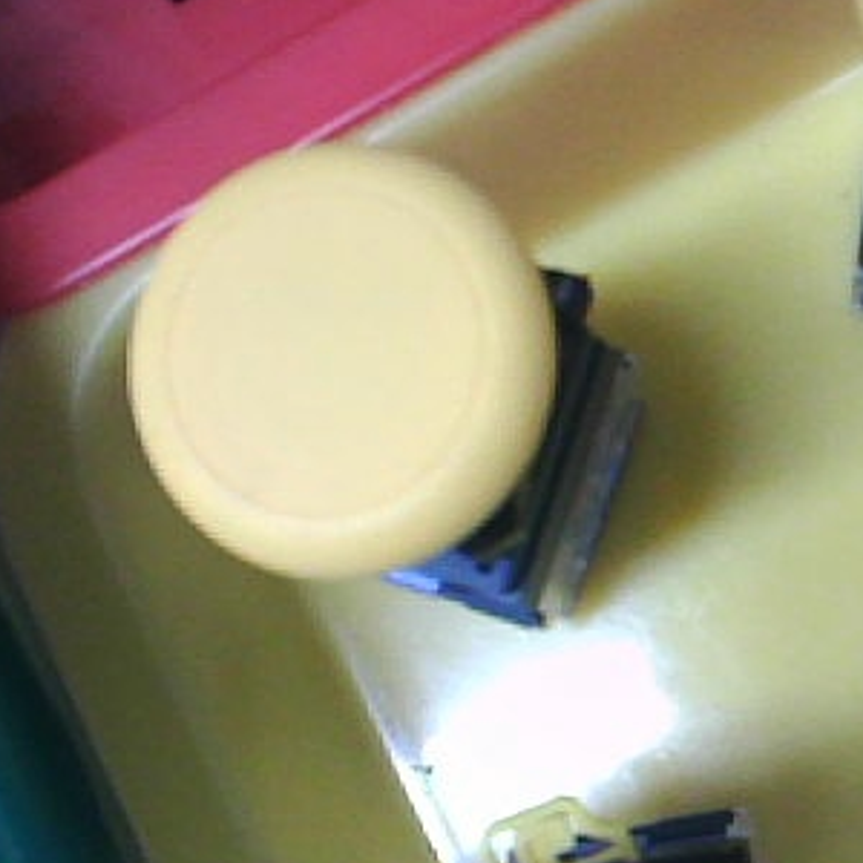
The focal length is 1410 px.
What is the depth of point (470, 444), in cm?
12.1
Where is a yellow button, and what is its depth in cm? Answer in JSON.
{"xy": [343, 343], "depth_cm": 12.2}
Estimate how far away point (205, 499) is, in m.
0.125
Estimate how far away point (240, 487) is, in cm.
12.3
